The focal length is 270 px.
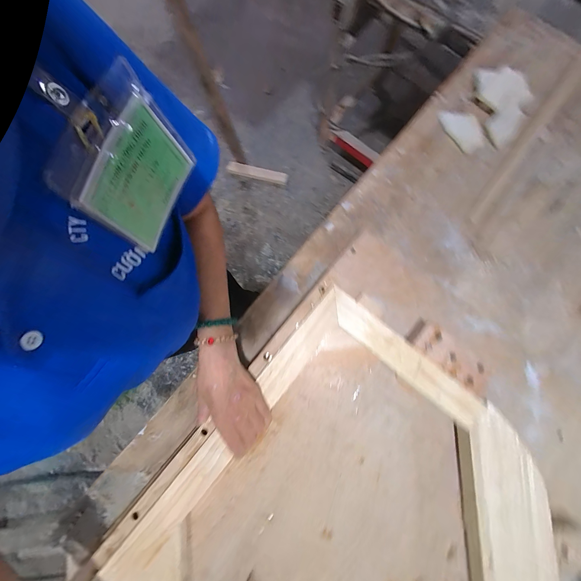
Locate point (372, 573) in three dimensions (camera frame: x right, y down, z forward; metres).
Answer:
(0.114, 0.395, 0.370)

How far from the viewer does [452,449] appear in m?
0.389

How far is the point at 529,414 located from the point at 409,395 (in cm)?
18.3

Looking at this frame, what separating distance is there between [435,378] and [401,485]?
16.5 cm

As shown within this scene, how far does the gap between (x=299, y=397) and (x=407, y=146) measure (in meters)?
0.497

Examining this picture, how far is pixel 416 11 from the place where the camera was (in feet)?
2.182

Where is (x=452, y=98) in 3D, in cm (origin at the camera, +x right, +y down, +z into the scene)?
(32.3, -38.1, 52.9)

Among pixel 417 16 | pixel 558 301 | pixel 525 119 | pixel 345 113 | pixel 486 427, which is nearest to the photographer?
pixel 486 427

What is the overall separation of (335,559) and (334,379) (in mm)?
243

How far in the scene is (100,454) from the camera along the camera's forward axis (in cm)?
113.3

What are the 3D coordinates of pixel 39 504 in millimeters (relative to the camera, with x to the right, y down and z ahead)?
(-1010, 860, 1069)

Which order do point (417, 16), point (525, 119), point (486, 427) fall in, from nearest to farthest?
point (486, 427)
point (525, 119)
point (417, 16)

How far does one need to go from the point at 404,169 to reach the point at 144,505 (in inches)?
26.91

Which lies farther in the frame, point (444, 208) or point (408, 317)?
point (444, 208)

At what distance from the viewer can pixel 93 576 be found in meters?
0.353

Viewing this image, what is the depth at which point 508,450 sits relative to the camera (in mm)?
364

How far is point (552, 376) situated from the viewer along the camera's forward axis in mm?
421

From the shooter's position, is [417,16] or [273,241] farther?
[273,241]

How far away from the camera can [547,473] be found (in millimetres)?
383

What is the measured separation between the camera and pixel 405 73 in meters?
1.223

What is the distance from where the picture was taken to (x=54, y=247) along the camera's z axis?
16.2 cm

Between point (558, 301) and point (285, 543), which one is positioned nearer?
point (285, 543)

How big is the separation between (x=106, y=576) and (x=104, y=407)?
300 mm
